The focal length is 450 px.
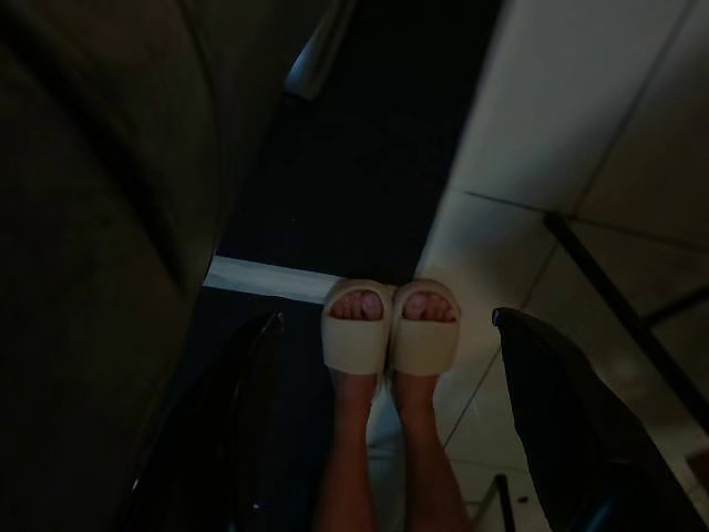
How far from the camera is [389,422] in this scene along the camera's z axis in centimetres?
75.4

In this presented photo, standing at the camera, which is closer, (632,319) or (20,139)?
(20,139)

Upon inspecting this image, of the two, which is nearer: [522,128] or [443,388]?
[522,128]

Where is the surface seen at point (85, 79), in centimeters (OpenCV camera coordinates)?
(-5.6, -3.8, 9.3)

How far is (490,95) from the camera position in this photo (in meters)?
0.501

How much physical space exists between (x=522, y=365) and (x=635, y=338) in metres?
0.459

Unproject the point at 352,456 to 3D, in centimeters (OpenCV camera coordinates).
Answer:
(-0.2, 26.5, 60.8)

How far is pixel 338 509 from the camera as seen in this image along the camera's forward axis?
54.9 cm

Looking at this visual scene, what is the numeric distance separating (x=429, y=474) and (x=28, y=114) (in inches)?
23.79

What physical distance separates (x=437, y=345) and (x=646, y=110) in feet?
1.255

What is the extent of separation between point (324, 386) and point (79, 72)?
0.679 meters

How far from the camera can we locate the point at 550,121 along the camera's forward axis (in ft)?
1.699

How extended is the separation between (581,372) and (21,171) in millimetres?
109

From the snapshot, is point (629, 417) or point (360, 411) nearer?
point (629, 417)

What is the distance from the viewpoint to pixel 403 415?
2.120 ft

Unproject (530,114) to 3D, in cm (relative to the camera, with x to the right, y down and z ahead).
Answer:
(20.2, -16.7, 51.3)

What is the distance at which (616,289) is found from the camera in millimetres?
496

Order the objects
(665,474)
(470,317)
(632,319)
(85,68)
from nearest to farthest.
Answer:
(665,474) → (85,68) → (632,319) → (470,317)

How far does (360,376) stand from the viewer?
62.4 cm

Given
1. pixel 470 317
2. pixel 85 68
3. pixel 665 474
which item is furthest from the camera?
pixel 470 317

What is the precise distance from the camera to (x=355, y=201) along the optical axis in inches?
22.16

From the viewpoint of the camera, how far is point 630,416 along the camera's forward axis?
0.239 ft

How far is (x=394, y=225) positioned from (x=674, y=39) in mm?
361
